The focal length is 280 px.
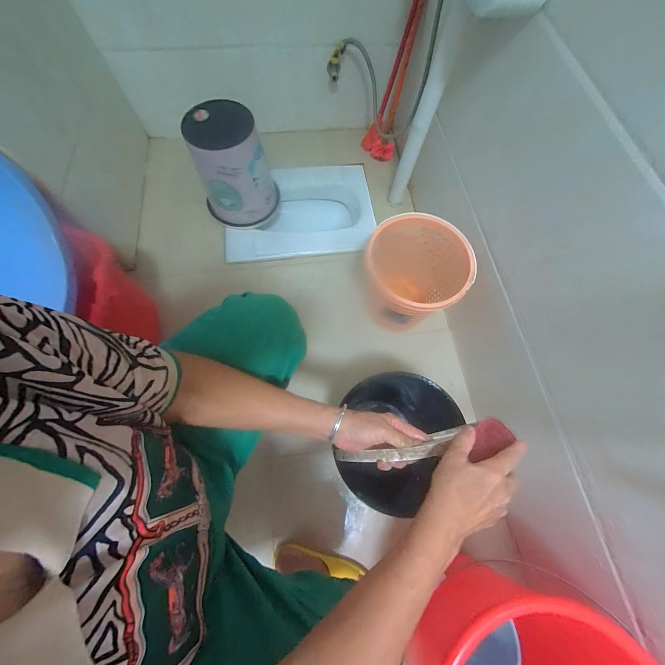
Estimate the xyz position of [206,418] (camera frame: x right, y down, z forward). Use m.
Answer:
(-0.152, 0.103, 0.336)

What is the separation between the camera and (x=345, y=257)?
0.992 metres

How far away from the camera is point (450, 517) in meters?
0.282

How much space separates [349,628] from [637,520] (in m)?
0.471

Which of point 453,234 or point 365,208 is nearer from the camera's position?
point 453,234

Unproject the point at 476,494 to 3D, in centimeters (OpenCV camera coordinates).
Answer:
(15.2, 17.0, 29.4)

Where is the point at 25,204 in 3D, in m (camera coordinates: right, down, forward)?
(-0.617, -0.257, 0.560)

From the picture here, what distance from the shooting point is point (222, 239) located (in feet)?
3.347

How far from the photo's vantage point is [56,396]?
200mm

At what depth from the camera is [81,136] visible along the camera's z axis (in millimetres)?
666

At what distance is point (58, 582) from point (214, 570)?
0.229 m

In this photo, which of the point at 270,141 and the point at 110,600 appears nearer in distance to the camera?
the point at 110,600

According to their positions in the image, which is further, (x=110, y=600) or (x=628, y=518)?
(x=628, y=518)

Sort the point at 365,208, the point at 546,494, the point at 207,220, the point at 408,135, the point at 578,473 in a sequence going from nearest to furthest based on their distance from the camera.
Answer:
the point at 578,473 → the point at 546,494 → the point at 408,135 → the point at 207,220 → the point at 365,208

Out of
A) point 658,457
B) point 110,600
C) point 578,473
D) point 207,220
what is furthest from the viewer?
point 207,220

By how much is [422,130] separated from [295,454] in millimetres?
1013

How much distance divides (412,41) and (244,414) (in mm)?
1279

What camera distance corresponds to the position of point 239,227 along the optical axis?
1.008 metres

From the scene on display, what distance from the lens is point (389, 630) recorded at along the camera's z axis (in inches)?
9.07

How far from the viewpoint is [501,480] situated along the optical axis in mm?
302

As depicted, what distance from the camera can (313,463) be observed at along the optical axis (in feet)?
2.495

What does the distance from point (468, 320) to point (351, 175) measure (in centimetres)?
74.8

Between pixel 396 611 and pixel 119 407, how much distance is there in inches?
11.65
